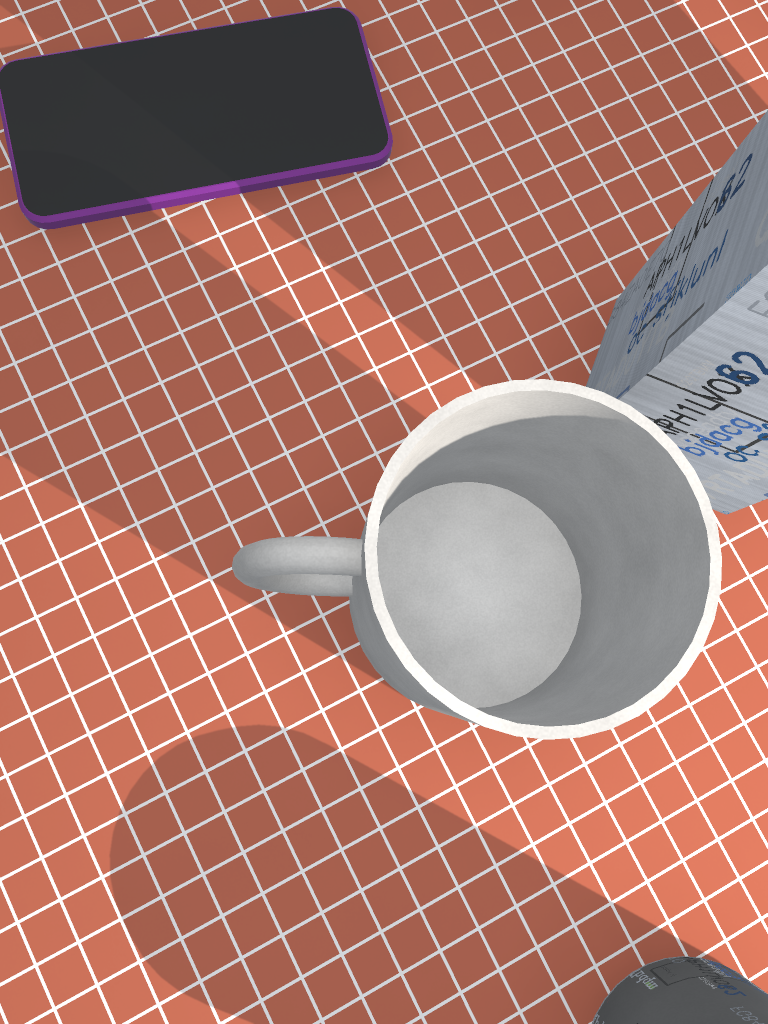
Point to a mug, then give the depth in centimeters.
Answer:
(523, 562), 32.3 centimeters

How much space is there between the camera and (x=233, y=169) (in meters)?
0.339

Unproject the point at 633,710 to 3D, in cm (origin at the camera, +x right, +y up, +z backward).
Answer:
(6.0, -4.8, -20.8)

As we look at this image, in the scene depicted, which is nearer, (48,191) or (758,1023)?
(758,1023)

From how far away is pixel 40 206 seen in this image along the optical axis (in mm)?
330

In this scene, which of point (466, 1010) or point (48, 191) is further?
point (48, 191)

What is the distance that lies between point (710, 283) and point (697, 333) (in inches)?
0.55

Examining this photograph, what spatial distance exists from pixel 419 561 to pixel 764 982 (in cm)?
19.2

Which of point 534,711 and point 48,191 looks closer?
point 534,711

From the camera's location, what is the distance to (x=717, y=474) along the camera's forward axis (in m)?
0.301

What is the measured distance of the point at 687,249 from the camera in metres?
0.260

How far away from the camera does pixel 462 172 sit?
35.5 centimetres

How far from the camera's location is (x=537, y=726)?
8.08 inches

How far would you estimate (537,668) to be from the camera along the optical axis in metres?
0.316

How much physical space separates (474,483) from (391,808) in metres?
0.122

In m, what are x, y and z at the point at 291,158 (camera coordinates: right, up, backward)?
(-0.037, 0.140, -0.341)

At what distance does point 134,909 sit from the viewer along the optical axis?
0.295m

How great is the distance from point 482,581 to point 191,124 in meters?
0.212
